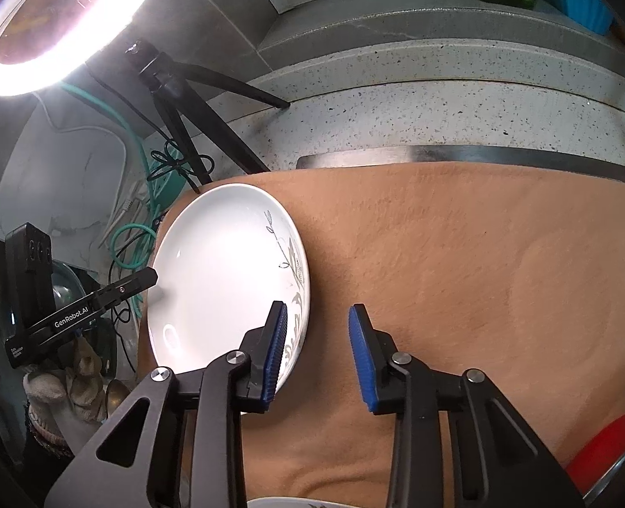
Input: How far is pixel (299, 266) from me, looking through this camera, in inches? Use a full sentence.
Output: The depth of pixel (299, 266) is 6.1 inches.
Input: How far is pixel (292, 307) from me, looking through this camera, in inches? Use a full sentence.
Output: The depth of pixel (292, 307) is 6.3 inches.
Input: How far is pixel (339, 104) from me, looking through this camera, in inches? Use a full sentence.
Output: The depth of pixel (339, 104) is 9.7 inches.
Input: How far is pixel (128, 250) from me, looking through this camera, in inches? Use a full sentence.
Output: The depth of pixel (128, 250) is 15.8 inches.
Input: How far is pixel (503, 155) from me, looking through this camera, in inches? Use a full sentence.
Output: The depth of pixel (503, 155) is 6.1 inches.
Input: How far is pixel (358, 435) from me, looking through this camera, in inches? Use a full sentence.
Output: The depth of pixel (358, 435) is 5.0 inches.
